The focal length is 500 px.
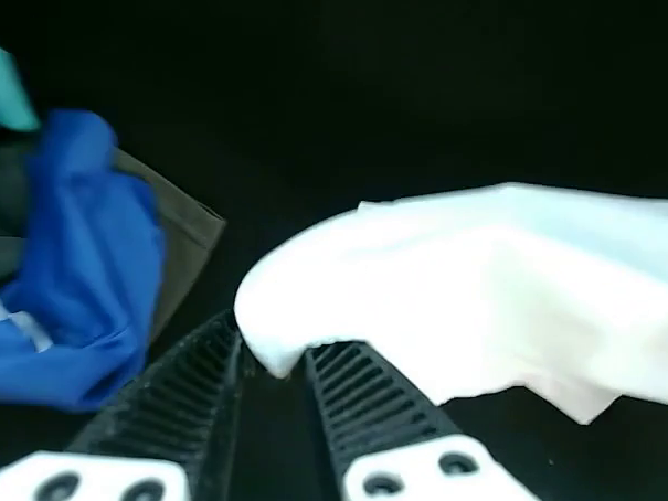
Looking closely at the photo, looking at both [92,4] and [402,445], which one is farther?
[92,4]

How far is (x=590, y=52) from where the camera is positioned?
28.2 centimetres

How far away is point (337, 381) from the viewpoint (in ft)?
0.343

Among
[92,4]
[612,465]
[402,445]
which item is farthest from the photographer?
[92,4]

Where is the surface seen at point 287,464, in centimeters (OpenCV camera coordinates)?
(-2.7, 12.2, 28.6)

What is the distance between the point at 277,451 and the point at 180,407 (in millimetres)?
212

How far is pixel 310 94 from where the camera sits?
0.315 metres

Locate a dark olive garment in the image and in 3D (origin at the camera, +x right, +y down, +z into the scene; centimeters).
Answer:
(186, 241), at (-9.4, -0.6, 31.7)

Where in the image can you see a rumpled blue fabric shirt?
(87, 270)

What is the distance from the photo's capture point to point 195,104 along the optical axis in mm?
331

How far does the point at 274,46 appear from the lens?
0.322 m

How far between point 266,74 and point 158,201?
0.108 m

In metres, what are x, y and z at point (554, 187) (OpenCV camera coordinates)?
(0.122, -0.035, 0.278)

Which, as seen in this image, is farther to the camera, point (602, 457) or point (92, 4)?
point (92, 4)

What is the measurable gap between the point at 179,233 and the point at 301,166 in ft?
0.294

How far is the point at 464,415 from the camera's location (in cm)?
27.0

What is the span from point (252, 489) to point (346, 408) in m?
0.225

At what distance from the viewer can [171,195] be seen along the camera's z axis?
322 millimetres

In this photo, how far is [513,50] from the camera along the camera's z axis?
0.291m
